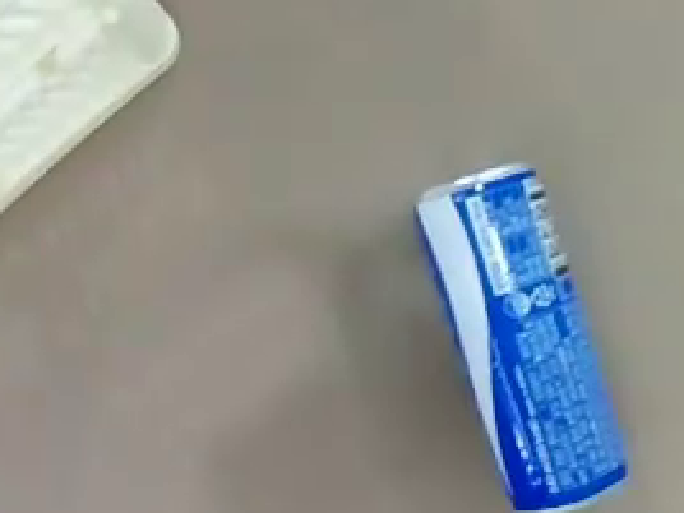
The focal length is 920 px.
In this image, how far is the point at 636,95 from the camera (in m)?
0.39

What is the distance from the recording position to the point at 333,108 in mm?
394

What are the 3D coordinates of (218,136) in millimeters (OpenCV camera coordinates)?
(-54, -52, 395)

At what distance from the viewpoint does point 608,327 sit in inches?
15.25

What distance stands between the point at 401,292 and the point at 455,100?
3.38 inches

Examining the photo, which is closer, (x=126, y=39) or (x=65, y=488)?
(x=126, y=39)

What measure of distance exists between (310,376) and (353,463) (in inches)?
1.65

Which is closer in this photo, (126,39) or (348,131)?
(126,39)

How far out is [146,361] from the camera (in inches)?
15.51

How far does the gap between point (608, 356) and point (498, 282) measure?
96mm

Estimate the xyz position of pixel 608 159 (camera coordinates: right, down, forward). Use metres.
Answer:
(0.116, -0.043, 0.389)

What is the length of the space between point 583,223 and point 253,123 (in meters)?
0.15

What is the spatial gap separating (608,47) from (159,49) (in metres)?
0.20

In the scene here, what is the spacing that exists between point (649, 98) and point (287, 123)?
0.16 metres

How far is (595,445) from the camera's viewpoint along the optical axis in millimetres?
319

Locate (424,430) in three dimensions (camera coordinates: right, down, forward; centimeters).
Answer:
(3.5, 7.4, 38.9)

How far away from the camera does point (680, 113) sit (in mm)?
388

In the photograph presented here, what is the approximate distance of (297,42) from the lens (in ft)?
1.30

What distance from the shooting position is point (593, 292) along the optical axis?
1.273 ft

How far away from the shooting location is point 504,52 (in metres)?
0.39

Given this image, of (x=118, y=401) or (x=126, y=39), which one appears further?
(x=118, y=401)
